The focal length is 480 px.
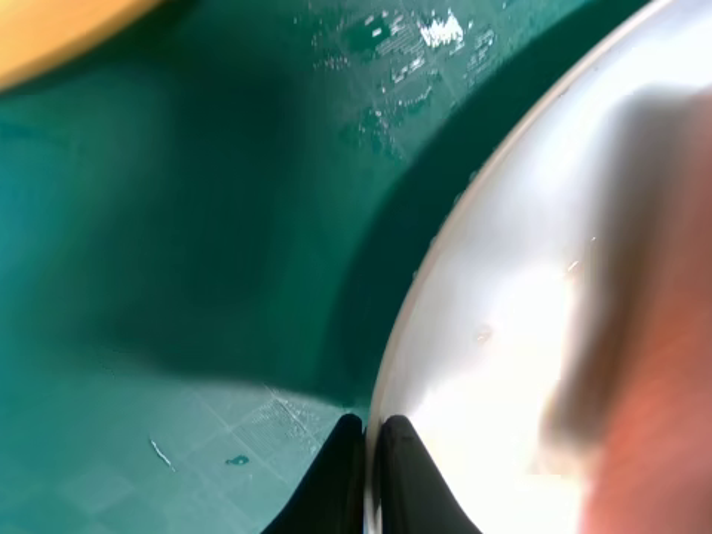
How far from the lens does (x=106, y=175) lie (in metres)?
0.083

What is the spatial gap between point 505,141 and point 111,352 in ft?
0.277

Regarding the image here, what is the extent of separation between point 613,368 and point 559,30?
0.240 feet

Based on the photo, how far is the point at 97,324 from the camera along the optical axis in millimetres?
91

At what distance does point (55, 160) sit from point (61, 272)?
20mm

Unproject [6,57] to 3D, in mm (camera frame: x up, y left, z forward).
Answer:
(32, 53, 74)

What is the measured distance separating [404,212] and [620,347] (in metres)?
0.060

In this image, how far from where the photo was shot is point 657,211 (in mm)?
95

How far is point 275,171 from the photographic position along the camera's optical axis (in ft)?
0.283

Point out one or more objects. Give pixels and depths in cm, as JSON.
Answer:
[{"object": "light blue plate", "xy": [534, 370], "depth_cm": 10.4}]

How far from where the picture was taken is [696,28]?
86mm

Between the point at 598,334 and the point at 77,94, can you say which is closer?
the point at 77,94

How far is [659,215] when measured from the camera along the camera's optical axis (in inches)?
3.76

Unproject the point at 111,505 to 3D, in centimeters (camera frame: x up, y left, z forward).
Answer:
(-5.2, 5.3, 10.6)

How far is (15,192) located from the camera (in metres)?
0.082

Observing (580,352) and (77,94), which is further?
(580,352)

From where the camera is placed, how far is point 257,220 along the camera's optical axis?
8.9cm
